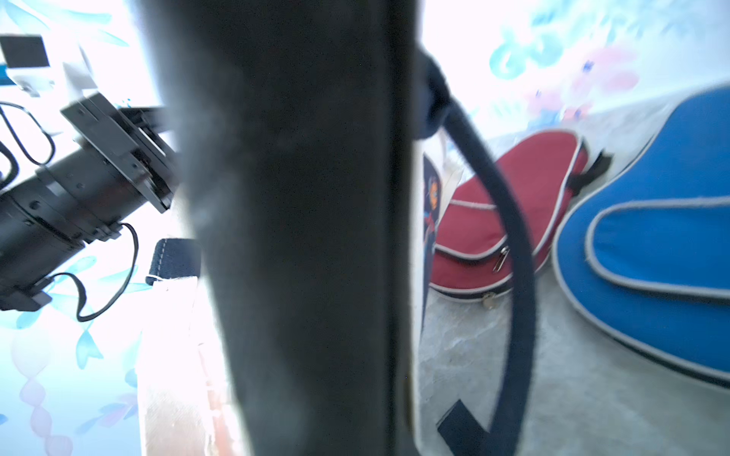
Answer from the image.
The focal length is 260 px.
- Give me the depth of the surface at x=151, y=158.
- Approx. 7.5 in.
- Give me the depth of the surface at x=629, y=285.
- Approx. 8.4 in.
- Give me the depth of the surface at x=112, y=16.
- Approx. 18.3 in.
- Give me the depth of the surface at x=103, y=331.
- Approx. 19.0 in.
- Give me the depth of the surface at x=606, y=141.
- Approx. 14.0 in.
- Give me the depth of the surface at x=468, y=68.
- Approx. 18.2 in.
